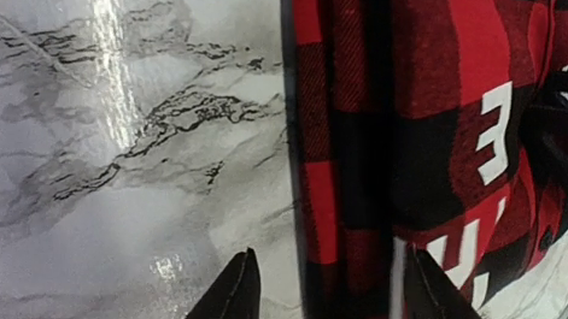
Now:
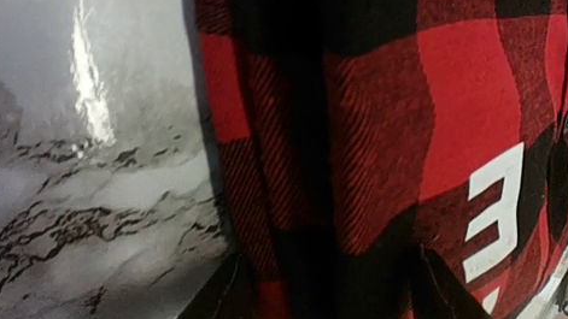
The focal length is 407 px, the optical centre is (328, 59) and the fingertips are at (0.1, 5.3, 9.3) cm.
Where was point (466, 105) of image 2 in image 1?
[477, 38]
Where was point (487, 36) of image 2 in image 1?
[487, 1]
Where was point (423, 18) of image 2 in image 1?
out of view
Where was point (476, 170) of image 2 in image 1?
[487, 91]
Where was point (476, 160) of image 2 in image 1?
[487, 83]
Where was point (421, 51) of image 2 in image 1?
out of view
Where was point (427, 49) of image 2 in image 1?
out of view
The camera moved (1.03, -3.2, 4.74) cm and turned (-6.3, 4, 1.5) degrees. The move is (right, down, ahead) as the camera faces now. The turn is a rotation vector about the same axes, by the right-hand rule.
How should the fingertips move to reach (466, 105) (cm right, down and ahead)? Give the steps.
Same point in image 1: (477, 38)
Lens distortion: small
Corrected for the turn = (477, 38) rotated by (6.3, -4, -1.5) degrees = (446, -10)
Parallax in y = -10 - 105 = -115 px
Pixels from centre = -10 - 59 = -69 px
Depth = (focal length · move down - pixels from centre · move ahead) / parallax = (407 · (-3.2) - (-69) · 4.74) / (-115) = (-1302.4 - (-327.06)) / (-115) = -975.34 / (-115) = 8.5 cm
Right of the camera = (x - centre x) · depth / focal length = (466 - 328) · 8.5 / 407 = 2.9 cm
Down from the camera = (y - centre y) · depth / focal length = (105 - 59) · 8.5 / 407 = 1.0 cm
From the fingertips = (right, down, depth) - fingertips = (2.9, 1.0, 8.5) - (0.1, 5.3, 9.3) = (2.8, -4.3, -0.8) cm
Is that point where the fingertips would close? no
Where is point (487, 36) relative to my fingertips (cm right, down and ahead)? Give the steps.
Same point in image 1: (487, 1)
Lens distortion: small
Corrected for the turn = (487, 1) rotated by (6.3, -4, -1.5) degrees = (456, -47)
Parallax in y = -47 - 36 = -83 px
Pixels from centre = -47 - 59 = -106 px
Depth = (focal length · move down - pixels from centre · move ahead) / parallax = (407 · (-3.2) - (-106) · 4.74) / (-83) = (-1302.4 - (-502.44)) / (-83) = -799.96 / (-83) = 9.6 cm
Right of the camera ≈ 4.0 cm
Down from the camera ≈ -0.6 cm
From the fingertips = (right, down, depth) - fingertips = (4.0, -0.6, 9.6) - (0.1, 5.3, 9.3) = (3.9, -5.9, 0.3) cm
Is that point where the fingertips would close? no
